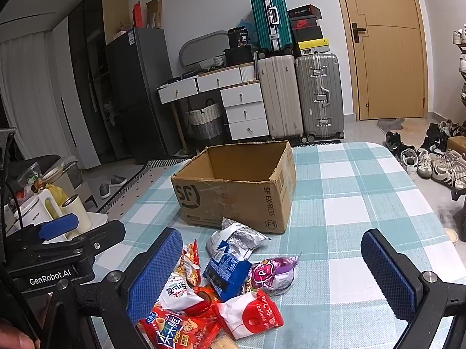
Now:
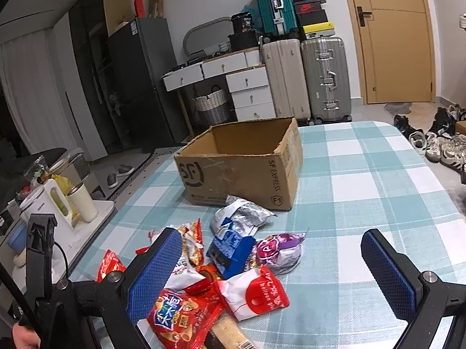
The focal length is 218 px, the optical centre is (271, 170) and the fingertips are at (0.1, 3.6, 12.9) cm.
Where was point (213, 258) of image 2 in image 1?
[210, 280]
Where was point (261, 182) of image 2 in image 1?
[256, 207]
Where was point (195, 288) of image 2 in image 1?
[194, 309]
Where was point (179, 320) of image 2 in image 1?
[180, 340]
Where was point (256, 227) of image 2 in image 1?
[251, 250]
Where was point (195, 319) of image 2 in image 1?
[195, 338]
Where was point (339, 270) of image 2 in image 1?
[331, 292]
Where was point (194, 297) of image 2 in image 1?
[193, 317]
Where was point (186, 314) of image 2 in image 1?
[186, 334]
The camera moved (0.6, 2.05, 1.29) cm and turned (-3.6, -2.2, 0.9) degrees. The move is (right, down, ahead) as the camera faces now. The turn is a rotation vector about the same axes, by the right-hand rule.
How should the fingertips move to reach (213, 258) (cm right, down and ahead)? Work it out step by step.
In image 1: (210, 280)
Lens distortion: too large to triangulate
Estimated depth ≈ 28.1 cm
Right of the camera ≈ -8.2 cm
Down from the camera ≈ 12.5 cm
Offset = (right, down, depth) - fingertips = (-8.2, 12.5, 28.1) - (0.1, 3.6, 12.9) = (-8.3, 8.9, 15.2) cm
Would closing now pinch that exact spot? no
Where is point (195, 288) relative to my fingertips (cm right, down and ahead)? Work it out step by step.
In image 1: (194, 309)
Lens distortion: too large to triangulate
Estimated depth ≈ 21.5 cm
Right of the camera ≈ -8.8 cm
Down from the camera ≈ 13.8 cm
Offset = (right, down, depth) - fingertips = (-8.8, 13.8, 21.5) - (0.1, 3.6, 12.9) = (-8.9, 10.2, 8.6) cm
Would closing now pinch that exact spot? no
